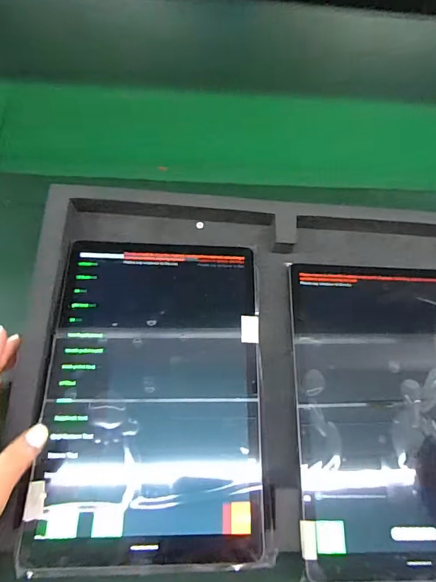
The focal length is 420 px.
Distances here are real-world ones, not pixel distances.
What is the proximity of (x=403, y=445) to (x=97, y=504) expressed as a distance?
0.237 m

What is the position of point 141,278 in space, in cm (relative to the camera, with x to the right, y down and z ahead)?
(-6.6, -1.0, 37.2)

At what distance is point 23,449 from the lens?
274 mm

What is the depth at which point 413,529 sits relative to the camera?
303mm

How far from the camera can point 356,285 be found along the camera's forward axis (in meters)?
0.390

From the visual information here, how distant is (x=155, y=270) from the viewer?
14.85 inches

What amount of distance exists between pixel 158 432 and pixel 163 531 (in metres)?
0.067

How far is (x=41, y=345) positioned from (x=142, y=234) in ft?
0.444

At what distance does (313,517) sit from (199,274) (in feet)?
0.706

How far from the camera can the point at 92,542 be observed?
290mm

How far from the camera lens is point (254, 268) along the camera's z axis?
387 mm

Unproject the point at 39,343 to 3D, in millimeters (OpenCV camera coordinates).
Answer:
(-141, 42, 342)

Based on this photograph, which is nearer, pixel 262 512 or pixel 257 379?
pixel 262 512

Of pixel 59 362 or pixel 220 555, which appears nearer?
pixel 220 555

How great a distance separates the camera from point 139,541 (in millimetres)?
293

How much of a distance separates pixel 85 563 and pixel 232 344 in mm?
185

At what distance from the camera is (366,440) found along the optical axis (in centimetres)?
33.1

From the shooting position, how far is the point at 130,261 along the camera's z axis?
0.381 m

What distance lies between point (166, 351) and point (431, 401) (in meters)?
0.227

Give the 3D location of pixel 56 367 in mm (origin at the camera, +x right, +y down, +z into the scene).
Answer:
(-127, 60, 337)
